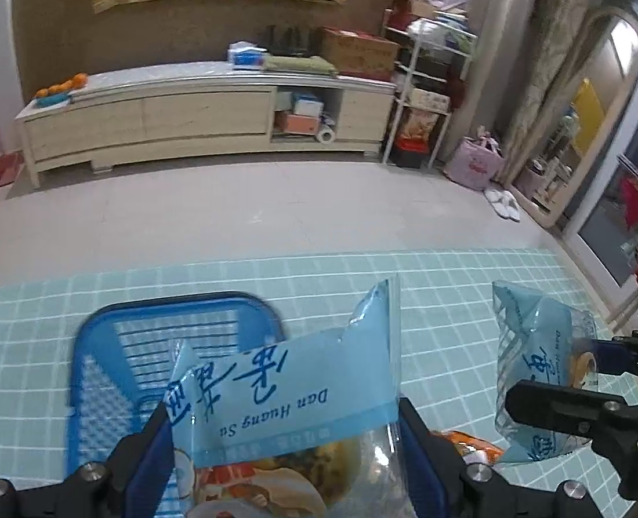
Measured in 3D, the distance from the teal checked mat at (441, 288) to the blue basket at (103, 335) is 19in.
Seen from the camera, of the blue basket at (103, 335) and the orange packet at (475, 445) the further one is the orange packet.
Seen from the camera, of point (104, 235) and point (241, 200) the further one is point (241, 200).
